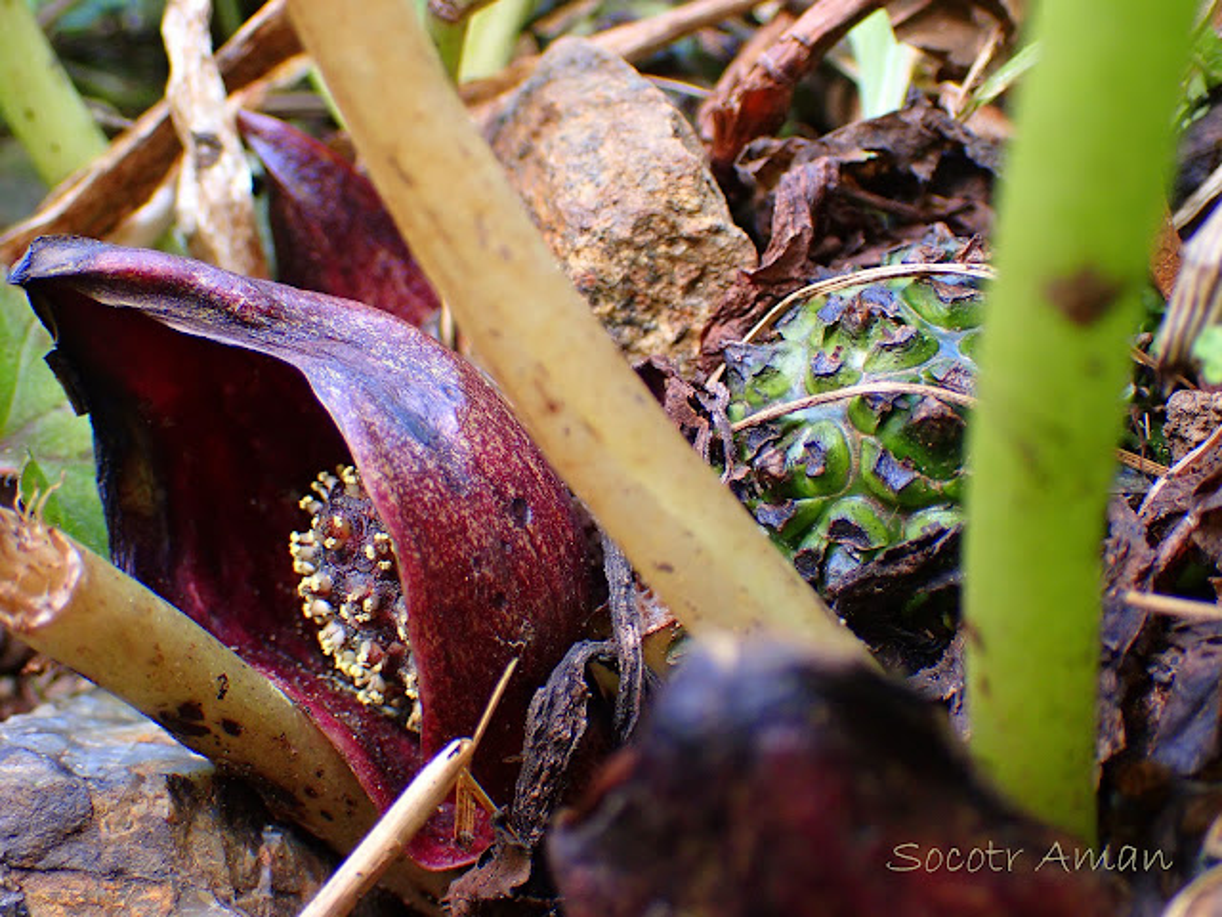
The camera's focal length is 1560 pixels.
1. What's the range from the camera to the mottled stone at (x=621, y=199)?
roughly 13.0 centimetres
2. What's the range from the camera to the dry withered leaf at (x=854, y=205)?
roughly 13.1 centimetres
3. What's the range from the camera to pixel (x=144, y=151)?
roughly 15.5 centimetres
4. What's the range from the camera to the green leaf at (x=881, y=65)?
roughly 14.7 centimetres
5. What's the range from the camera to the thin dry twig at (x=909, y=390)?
roughly 11.0 centimetres
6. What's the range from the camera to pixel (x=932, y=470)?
roughly 10.9 centimetres
